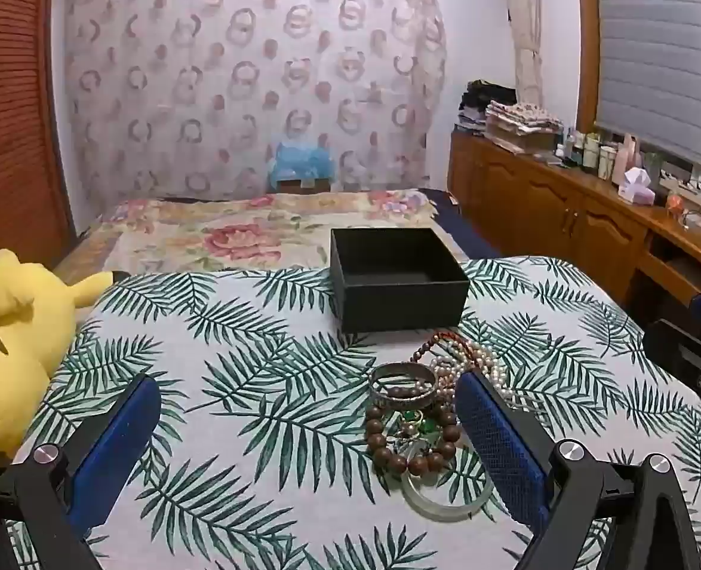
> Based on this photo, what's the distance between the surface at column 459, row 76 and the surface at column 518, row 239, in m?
Close to 1.14 m.
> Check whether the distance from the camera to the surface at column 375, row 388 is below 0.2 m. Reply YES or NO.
NO
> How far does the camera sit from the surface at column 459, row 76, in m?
Roughly 2.02 m from the viewpoint.
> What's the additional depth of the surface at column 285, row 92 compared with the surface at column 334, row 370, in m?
1.56 m behind.
